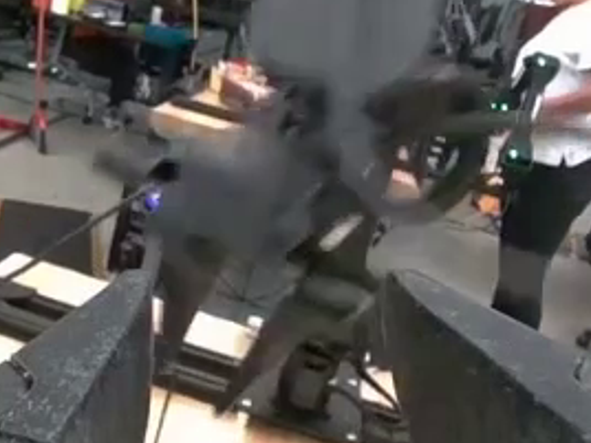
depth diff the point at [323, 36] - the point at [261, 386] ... -52.9 centimetres
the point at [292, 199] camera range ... 27.2 centimetres
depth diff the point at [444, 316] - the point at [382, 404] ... -73.7 centimetres
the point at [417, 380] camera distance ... 9.7 centimetres
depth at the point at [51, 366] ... 7.1 centimetres
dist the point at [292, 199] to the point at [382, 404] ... 60.2 centimetres
